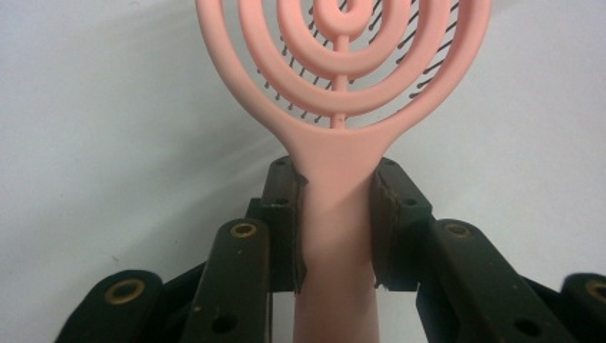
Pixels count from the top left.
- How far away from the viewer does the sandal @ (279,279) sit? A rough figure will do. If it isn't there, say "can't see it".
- can't see it
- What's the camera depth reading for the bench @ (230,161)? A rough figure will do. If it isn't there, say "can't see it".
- can't see it
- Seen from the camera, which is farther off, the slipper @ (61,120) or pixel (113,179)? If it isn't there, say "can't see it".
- can't see it
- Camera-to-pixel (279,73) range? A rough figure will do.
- 7 cm
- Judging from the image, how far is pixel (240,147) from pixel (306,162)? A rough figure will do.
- 9 cm
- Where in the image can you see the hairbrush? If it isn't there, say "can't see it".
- (336,177)
